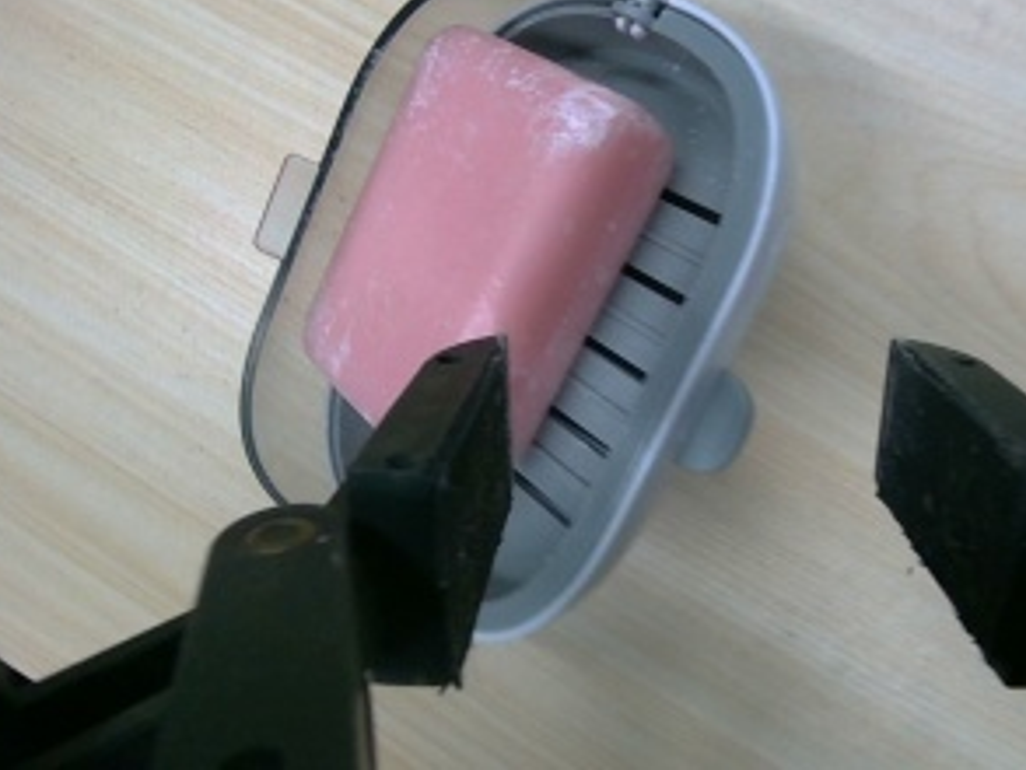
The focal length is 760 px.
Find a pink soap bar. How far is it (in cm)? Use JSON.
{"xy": [505, 201], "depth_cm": 15.0}
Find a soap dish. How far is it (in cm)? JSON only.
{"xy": [653, 411], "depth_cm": 15.3}
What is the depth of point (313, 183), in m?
0.205
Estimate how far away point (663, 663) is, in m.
0.206
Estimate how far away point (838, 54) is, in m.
0.180
